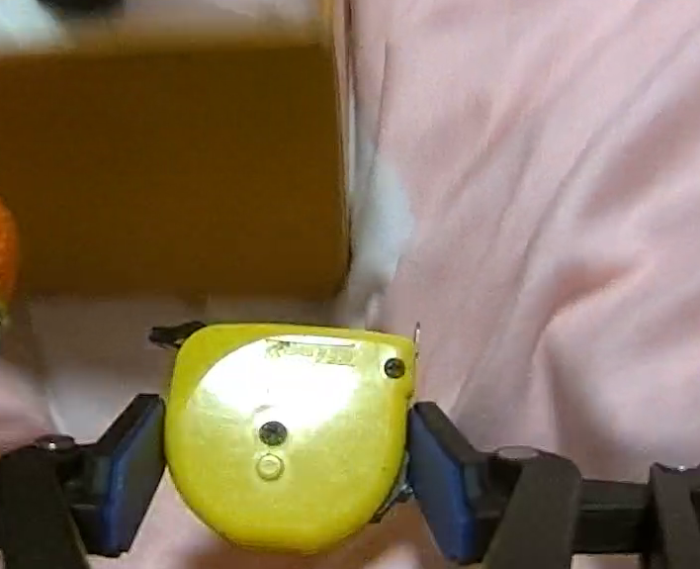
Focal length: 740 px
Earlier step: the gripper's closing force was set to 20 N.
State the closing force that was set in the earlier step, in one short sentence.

The closing force was set to 20 N.

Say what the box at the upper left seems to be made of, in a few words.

Brown cardboard

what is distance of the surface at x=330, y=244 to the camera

23 cm from the camera.

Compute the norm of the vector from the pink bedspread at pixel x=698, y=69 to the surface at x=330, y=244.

12 cm

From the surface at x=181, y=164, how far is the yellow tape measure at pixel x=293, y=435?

Estimated: 10 cm.

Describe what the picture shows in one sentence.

A gripper's two jaws hold a yellow tape measure above pink fabric, with a brown box behind it and part of an orange object at the left edge.

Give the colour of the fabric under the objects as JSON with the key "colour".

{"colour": "pink"}

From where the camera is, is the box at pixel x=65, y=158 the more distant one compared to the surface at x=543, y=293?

Yes.

